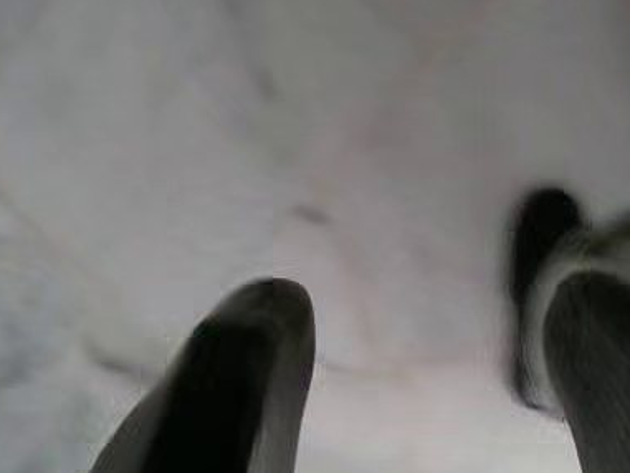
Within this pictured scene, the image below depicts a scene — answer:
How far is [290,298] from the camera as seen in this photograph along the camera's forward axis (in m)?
0.093

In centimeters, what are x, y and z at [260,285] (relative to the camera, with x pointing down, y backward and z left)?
(0.7, -9.5, 0.7)

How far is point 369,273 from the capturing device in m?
0.643

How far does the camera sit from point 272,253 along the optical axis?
0.664 metres

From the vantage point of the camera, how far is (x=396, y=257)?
0.634 metres

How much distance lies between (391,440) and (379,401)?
0.140 feet

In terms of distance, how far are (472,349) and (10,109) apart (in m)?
0.604

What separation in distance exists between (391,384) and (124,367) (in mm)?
283

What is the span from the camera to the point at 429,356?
64.0 centimetres

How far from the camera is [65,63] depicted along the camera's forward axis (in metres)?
0.816

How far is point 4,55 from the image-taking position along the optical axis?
83.8cm

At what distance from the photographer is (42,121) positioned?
0.812m

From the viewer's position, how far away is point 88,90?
80.6 centimetres

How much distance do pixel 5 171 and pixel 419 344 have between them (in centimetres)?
49.6

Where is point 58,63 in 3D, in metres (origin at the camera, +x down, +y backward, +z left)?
(-0.200, -0.819, 0.295)

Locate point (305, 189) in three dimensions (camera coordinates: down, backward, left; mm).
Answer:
(-45, -647, 8)
